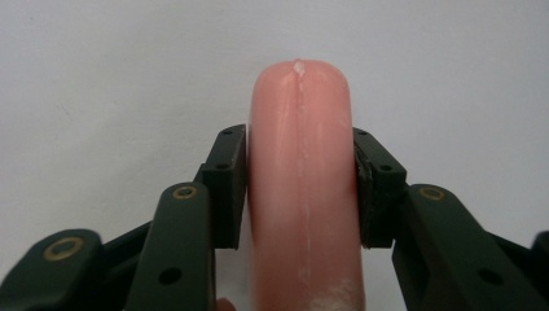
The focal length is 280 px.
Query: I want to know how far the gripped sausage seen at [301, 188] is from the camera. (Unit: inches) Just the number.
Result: 3.1
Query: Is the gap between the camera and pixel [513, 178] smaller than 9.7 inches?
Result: Yes
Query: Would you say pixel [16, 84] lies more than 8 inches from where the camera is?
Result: No
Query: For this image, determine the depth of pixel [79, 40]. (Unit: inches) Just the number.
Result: 5.1
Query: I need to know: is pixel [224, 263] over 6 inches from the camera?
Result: No
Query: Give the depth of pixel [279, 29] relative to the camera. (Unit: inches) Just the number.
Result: 5.6
